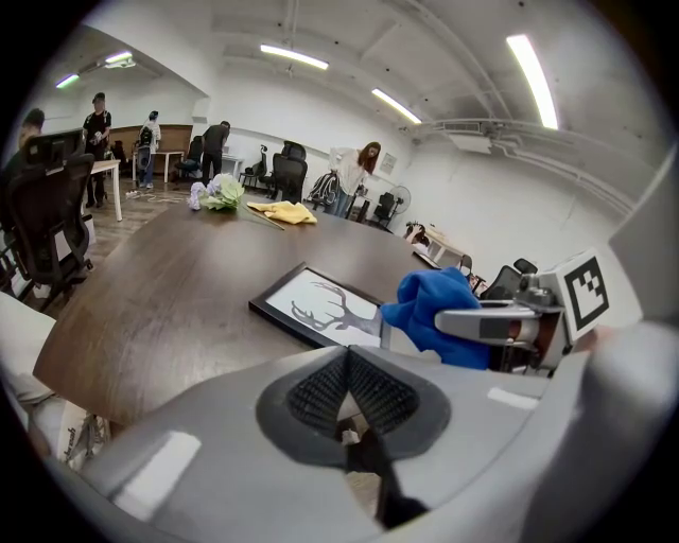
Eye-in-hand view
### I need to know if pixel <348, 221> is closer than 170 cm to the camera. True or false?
True

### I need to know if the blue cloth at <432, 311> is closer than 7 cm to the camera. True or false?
False

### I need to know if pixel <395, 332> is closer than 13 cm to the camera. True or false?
False

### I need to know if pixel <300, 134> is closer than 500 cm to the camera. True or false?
True

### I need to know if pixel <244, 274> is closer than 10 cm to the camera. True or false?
False

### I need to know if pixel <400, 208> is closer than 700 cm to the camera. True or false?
True

